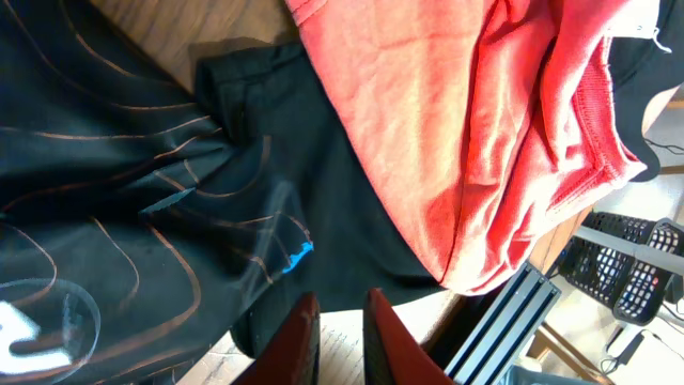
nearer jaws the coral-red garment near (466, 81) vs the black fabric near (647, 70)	the coral-red garment
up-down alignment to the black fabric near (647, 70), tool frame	4.8 cm up
